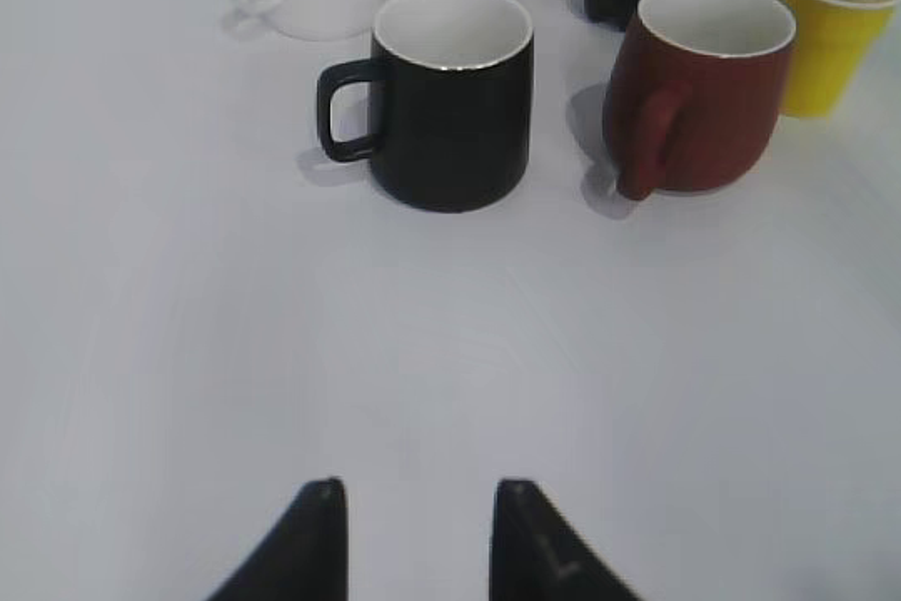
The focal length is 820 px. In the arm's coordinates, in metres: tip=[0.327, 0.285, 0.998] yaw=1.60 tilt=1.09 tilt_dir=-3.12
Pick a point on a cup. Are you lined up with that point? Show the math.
Cup: pixel (449, 70)
Going straight down, the gripper lands: below the picture
Offset right in the picture ≈ 0.019 m
Offset up in the picture ≈ 0.285 m
Picture right, in the arm's axes = (cos(yaw), sin(yaw)) = (cos(1.60), sin(1.60)) = (-0.029, 1.000)
Picture up, in the arm's axes = (-sin(yaw), cos(yaw)) = (-1.000, -0.029)
Move = offset right × picture right + offset up × picture up = 0.019 × (-0.029, 1.000) + 0.285 × (-1.000, -0.029) = (-0.286, 0.011) m
Target = tip + move = (0.327, 0.285) + (-0.286, 0.011) = (0.041, 0.296) m
Length of the move = √((-0.286)² + 0.011²) = 0.286 m
Lined up (within 0.02 m)? 0.286 ≥ 0.02, so no
